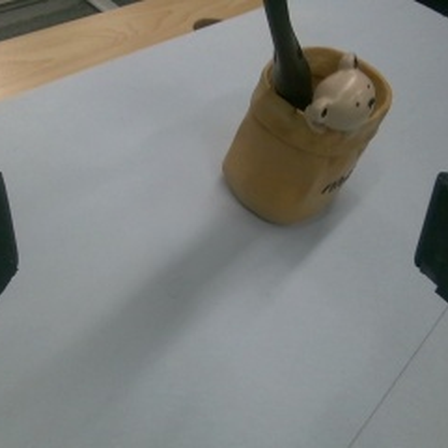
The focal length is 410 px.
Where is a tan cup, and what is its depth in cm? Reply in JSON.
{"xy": [288, 163], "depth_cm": 21.9}
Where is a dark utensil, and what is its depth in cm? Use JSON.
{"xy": [294, 88], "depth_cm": 19.3}
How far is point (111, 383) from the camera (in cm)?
18.6
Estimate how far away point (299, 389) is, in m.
0.20
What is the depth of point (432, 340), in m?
0.22
